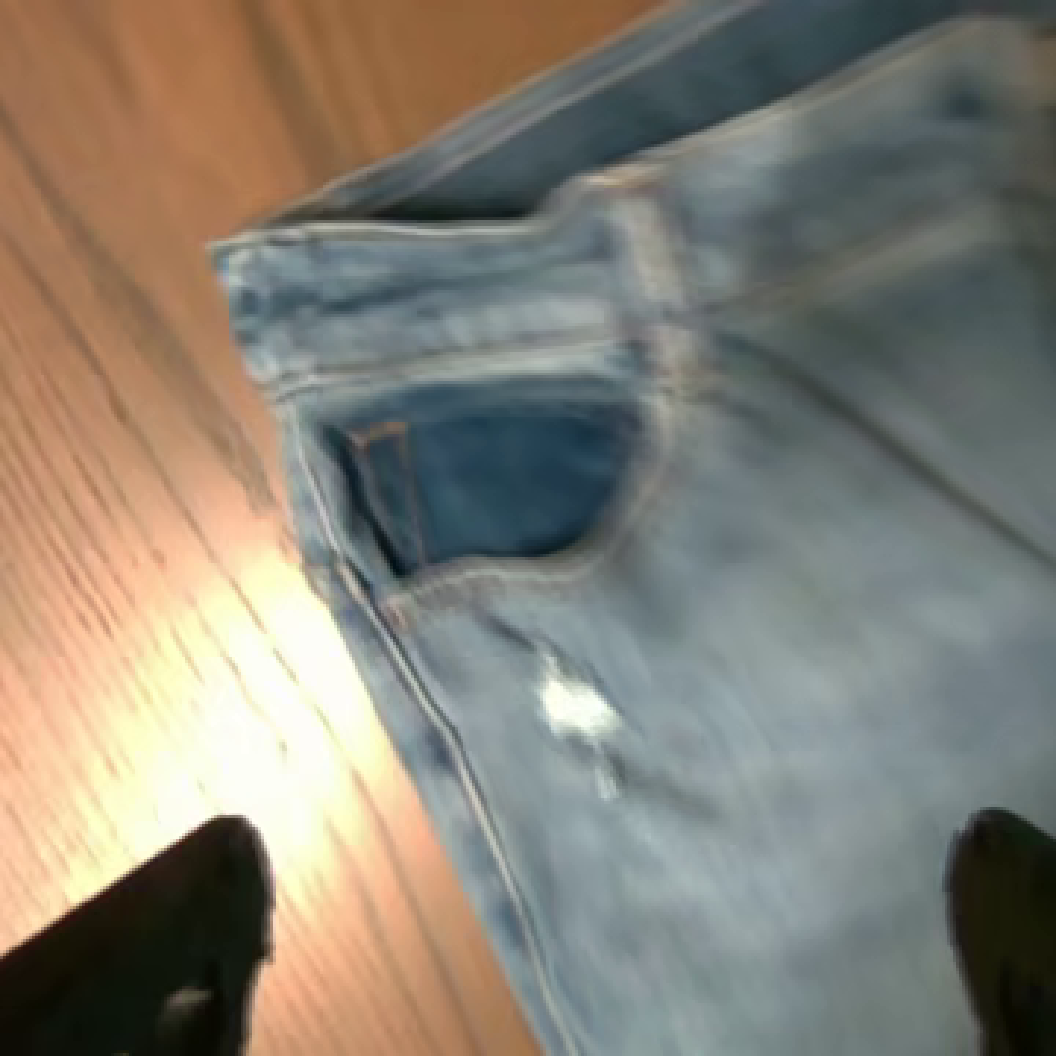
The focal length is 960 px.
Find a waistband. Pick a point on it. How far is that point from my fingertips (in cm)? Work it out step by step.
Where the fingertips would meet: pixel (603, 866), depth ≈ 9.5 cm
Waistband: pixel (400, 274), depth ≈ 24.1 cm
Ahead = object depth − fingertip depth = 24.1 − 9.5 = 14.6 cm
Right of the fingertips ≈ -5.3 cm
Down from the fingertips ≈ -9.8 cm
Distance = √(ahead² + right² + down²) = √(14.6² + (-5.3)² + (-9.8)²) = 18.4 cm
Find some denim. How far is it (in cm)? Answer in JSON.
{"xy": [902, 382], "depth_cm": 24.5}
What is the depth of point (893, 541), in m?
0.252
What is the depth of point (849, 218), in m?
0.238
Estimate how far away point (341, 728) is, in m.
0.261
